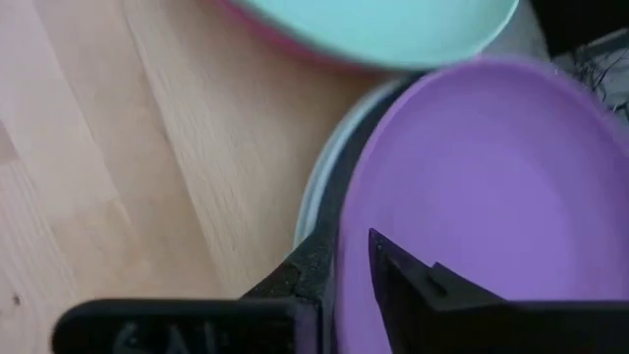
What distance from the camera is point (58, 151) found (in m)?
0.23

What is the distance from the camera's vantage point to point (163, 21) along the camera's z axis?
10.55 inches

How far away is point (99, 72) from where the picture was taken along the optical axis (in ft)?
0.81

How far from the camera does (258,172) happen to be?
28.8 cm

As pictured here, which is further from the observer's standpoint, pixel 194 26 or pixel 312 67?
pixel 312 67

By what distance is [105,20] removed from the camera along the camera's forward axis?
9.87 inches

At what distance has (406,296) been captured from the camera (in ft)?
0.23

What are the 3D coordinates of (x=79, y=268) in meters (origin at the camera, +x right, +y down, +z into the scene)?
(-0.171, 0.064, 0.229)

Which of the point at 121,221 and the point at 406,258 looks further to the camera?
the point at 121,221

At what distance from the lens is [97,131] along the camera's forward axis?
24.2 centimetres

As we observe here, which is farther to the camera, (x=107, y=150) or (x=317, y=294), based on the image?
(x=107, y=150)

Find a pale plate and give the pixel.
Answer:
[313,202]

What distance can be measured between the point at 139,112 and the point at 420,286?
0.26m

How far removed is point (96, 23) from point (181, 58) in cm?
6.4

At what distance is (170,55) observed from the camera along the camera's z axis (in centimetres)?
26.7

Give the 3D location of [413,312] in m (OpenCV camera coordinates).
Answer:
(0.021, 0.028, 0.067)

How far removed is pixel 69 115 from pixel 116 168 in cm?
5.0

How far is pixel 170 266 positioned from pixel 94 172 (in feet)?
0.30
